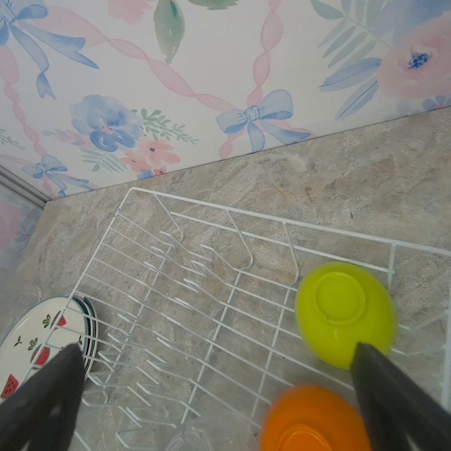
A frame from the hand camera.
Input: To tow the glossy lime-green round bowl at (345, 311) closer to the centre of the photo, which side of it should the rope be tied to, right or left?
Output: left
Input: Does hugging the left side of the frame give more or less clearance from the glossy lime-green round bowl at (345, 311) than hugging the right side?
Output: more
